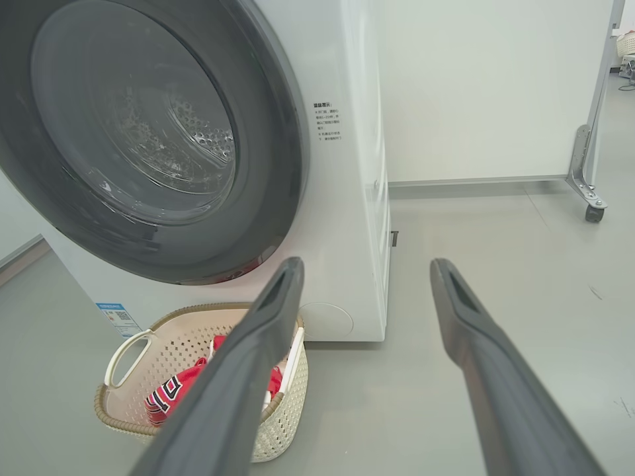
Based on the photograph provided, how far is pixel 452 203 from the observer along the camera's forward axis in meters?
0.94

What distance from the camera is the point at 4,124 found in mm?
412

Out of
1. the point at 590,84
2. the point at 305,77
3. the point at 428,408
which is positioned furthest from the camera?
the point at 590,84

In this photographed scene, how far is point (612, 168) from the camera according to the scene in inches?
37.31

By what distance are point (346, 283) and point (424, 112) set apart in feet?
1.92

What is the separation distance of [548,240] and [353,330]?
1.784 feet

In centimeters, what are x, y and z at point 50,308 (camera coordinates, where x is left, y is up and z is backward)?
(67.1, -17.7, -87.0)

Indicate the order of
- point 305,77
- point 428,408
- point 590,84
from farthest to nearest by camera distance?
1. point 590,84
2. point 428,408
3. point 305,77

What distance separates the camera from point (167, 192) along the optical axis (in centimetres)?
47.2

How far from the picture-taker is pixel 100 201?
1.578 feet

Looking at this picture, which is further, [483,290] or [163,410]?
[483,290]

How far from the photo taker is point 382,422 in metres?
0.47

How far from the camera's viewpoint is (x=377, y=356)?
56.3 centimetres

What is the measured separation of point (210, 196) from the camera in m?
0.45

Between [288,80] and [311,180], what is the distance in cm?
11.7

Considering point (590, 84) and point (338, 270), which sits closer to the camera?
point (338, 270)

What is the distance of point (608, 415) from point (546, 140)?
2.261ft

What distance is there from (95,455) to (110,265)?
28.8cm

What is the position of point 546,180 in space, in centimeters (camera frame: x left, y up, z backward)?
(-72.1, 18.2, -96.2)

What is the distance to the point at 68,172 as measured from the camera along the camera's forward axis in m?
0.46

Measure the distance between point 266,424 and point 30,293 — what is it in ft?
3.05

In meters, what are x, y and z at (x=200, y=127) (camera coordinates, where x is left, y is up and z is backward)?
(0.139, 0.131, -0.401)

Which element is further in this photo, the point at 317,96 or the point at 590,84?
the point at 590,84
